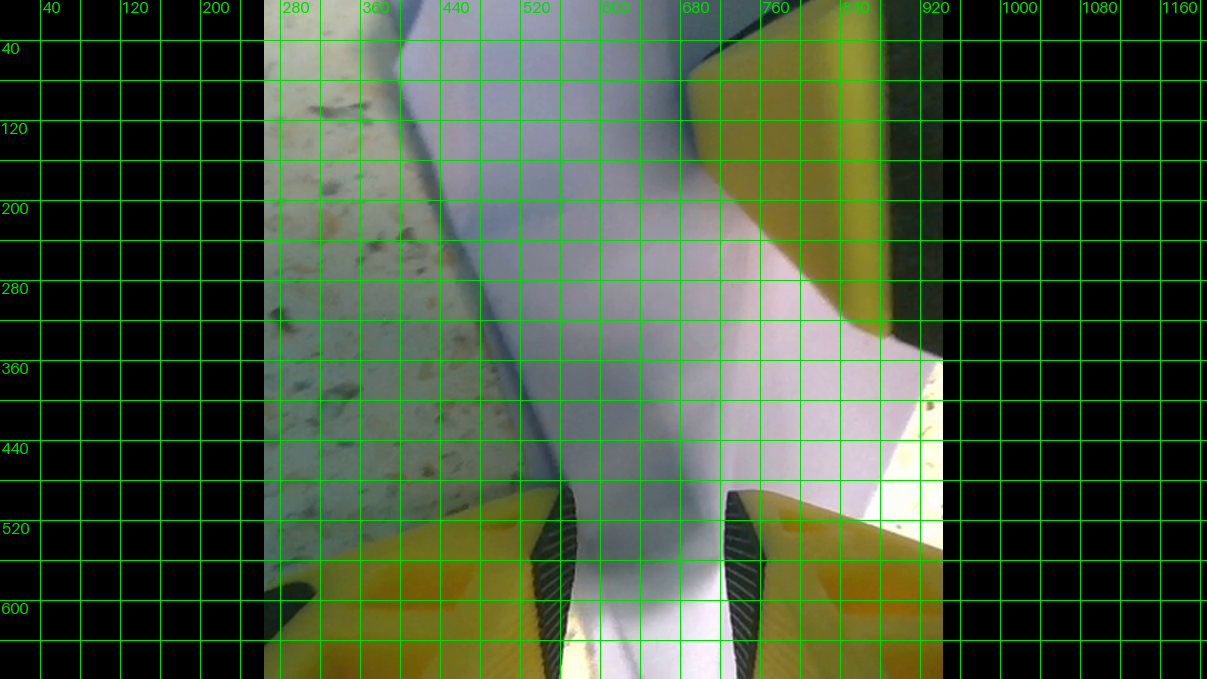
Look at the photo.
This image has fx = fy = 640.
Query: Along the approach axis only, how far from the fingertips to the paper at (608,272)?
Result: 1.5 centimeters
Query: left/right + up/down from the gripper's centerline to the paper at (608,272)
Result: 0.6 centimeters left; 3.3 centimeters up
